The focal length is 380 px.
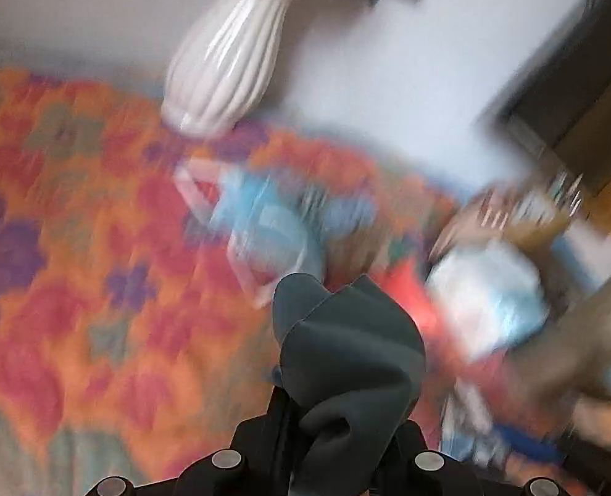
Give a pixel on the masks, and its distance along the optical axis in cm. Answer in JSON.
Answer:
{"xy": [263, 223], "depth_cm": 22.6}

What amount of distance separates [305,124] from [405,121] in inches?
7.10

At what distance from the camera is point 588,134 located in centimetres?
48.5

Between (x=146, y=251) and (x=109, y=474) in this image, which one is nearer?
(x=109, y=474)

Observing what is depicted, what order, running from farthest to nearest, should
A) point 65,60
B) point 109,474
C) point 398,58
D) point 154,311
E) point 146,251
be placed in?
point 398,58
point 65,60
point 146,251
point 154,311
point 109,474

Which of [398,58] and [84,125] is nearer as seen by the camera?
[84,125]

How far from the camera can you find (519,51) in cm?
45.6

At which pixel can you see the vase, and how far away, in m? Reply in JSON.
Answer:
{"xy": [224, 58], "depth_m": 0.268}

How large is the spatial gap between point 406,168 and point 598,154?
396 mm

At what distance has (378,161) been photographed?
0.473m

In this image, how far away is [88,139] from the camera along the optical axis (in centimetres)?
24.3

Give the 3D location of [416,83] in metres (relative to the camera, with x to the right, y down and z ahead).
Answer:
(0.151, -0.235, 0.483)

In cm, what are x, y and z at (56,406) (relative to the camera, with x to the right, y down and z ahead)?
(-10.9, 6.4, 12.8)

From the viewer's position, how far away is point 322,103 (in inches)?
18.81

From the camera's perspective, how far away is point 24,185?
0.619 ft

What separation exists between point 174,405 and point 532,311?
31.2cm

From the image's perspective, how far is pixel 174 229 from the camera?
23.4cm

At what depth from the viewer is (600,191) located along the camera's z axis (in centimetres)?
63.5

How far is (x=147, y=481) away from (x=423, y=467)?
0.121 m

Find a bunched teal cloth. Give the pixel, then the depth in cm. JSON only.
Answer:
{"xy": [348, 360], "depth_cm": 9.0}
